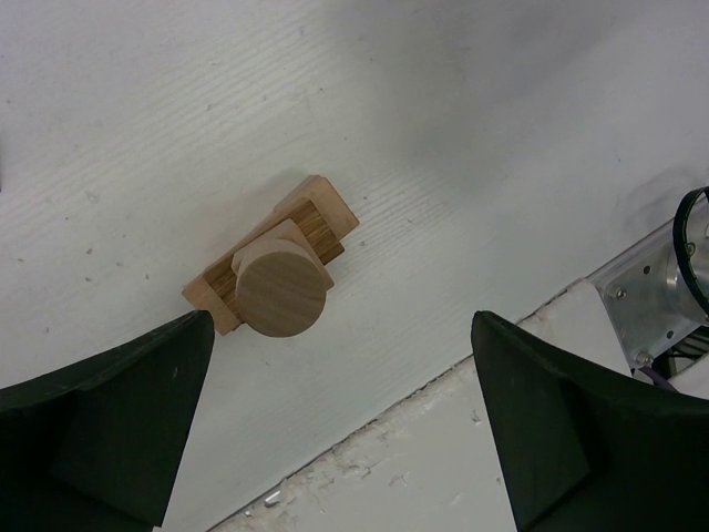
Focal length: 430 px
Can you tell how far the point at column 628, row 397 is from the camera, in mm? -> The range from the camera to the point at column 628, row 397 is 73 mm.
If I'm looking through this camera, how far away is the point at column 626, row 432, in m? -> The depth of the point at column 626, row 432 is 0.065 m.
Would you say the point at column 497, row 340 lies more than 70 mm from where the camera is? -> yes
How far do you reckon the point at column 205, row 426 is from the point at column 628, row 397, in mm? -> The point at column 205, row 426 and the point at column 628, row 397 are 252 mm apart.
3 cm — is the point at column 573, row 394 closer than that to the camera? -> no
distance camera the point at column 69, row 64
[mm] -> The point at column 69, row 64 lies at roughly 213 mm from the camera.
